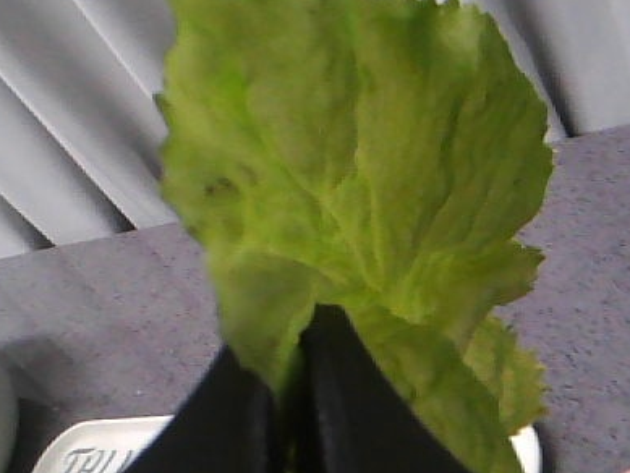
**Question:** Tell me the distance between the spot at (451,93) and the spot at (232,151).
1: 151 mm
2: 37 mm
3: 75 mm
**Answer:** 2

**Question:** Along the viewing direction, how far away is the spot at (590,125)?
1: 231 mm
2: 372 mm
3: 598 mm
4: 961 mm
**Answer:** 3

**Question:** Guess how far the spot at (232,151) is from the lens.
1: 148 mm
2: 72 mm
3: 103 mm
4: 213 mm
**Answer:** 3

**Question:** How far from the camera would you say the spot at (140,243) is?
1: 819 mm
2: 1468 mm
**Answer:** 1

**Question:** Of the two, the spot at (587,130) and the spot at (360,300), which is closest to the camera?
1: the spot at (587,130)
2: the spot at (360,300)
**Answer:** 2

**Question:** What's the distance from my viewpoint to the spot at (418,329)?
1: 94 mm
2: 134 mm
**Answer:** 2

